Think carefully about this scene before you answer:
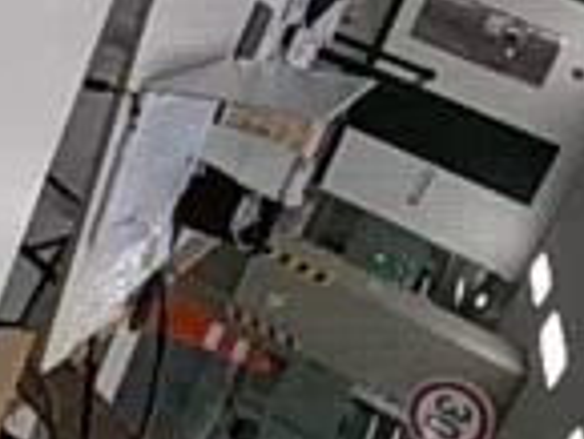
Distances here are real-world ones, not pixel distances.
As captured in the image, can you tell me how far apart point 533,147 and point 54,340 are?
392.47 inches

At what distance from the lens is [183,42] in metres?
1.157

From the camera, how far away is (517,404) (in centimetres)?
817.5

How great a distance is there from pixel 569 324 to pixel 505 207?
3204mm

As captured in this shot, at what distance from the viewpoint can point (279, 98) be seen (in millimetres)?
1122

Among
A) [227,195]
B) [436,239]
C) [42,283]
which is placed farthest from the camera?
[436,239]

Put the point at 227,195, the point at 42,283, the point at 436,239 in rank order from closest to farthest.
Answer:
the point at 227,195 → the point at 42,283 → the point at 436,239

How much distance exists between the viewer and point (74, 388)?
2.126 metres

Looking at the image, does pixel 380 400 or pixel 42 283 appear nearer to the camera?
pixel 42 283

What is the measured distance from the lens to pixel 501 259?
11029mm

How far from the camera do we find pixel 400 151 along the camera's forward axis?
11.018 meters

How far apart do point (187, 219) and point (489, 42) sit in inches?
371.65

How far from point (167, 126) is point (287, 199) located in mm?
345

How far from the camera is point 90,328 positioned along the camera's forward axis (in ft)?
4.368

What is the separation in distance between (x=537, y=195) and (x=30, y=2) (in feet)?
35.088

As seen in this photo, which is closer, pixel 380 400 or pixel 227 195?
pixel 227 195

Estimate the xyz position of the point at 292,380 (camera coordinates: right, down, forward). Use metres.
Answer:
(-0.061, 2.104, 11.840)

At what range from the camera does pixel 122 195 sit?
1.168 metres

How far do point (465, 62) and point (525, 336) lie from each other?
3.263m

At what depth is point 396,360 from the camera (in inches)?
338.24

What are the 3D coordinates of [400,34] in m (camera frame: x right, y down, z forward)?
(1.251, -2.231, 10.709)

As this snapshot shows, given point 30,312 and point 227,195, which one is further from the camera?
point 30,312

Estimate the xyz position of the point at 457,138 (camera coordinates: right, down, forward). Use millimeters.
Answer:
(1888, -976, 10822)
